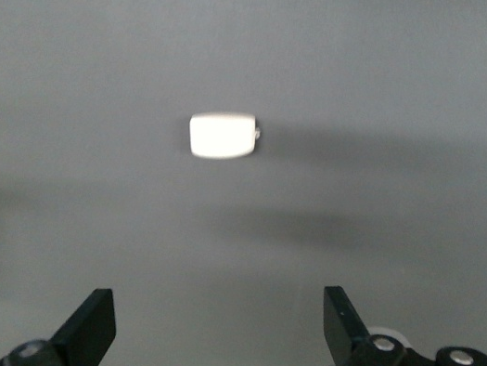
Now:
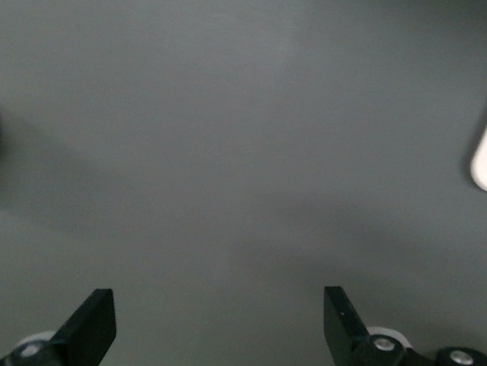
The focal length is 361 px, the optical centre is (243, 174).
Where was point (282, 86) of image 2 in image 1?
[343, 73]
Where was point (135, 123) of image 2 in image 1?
[147, 161]
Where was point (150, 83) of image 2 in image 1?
[155, 104]
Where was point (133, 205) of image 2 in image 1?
[166, 264]
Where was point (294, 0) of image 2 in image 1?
out of view
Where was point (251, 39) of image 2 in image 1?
[289, 14]
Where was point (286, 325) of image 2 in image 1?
hidden
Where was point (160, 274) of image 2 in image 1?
[218, 336]
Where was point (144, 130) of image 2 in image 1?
[160, 169]
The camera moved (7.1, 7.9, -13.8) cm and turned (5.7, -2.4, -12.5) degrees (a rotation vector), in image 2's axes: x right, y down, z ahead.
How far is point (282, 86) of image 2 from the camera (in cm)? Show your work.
Same point in image 1: (343, 73)
Lens distortion: small
With the camera's turn undone = (343, 73) rotated by (-5.7, 2.4, 12.5) degrees = (373, 135)
Parallax in x = 373 - 282 = 91 px
Pixels from centre = 373 - 243 = 130 px
Depth = (focal length * move right - pixels from centre * move ahead) / parallax = (361 * 7.1 - 130 * (-13.8)) / 91 = (2563.1 - (-1794)) / 91 = 4357.1 / 91 = 47.9 cm
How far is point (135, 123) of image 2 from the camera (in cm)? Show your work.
Same point in image 1: (147, 161)
Lens distortion: small
With the camera's turn undone = (147, 161) rotated by (-5.7, 2.4, 12.5) degrees = (164, 178)
Parallax in y = 178 - 123 = 55 px
Pixels from centre = 178 - 174 = 4 px
Depth = (focal length * move down - pixels from centre * move ahead) / parallax = (361 * 7.9 - 4 * (-13.8)) / 55 = (2851.9 - (-55.2)) / 55 = 2907.1 / 55 = 52.9 cm
